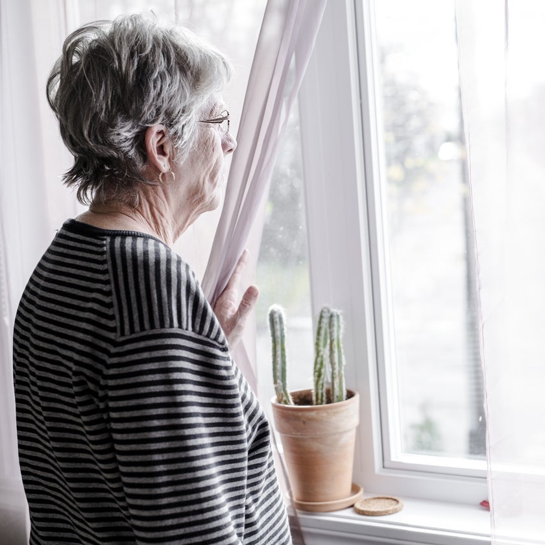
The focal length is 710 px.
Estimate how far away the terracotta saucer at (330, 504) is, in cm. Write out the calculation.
Edge pixels: (297, 509), (363, 489)
Real size ≈ 15.2 cm
Apparent size = √((363 - 297)² + (509 - 489)²) = 69 px
Distance = focal length × real size / apparent size = 710 × 15.2 / 69 = 156.4 cm
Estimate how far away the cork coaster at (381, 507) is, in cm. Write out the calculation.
Edge pixels: (353, 506), (402, 506)
Real size ≈ 10.9 cm
Apparent size = 402 - 353 = 49 px
Distance = focal length × real size / apparent size = 710 × 10.9 / 49 = 157.9 cm
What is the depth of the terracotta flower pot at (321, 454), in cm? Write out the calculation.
Edge pixels: (310, 389), (310, 505)
Real size ≈ 24.9 cm
Apparent size = 505 - 389 = 116 px
Distance = focal length × real size / apparent size = 710 × 24.9 / 116 = 152.4 cm
